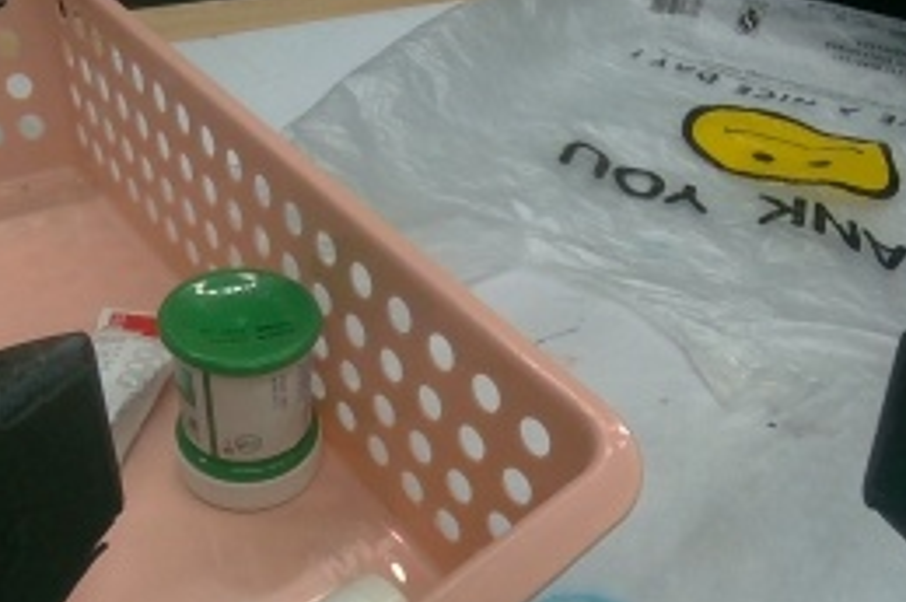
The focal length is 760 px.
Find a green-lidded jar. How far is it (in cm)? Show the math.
Pixel: (239, 316)
Endpoints: (239, 271), (239, 509)
Apparent size = 509 - 271 = 238 px
True size ≈ 6.4 cm
Distance from the camera = focal length * true size / apparent size = 760 * 6.4 / 238 = 20.4 cm
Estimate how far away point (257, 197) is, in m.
0.207
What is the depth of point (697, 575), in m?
0.222
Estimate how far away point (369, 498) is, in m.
0.220
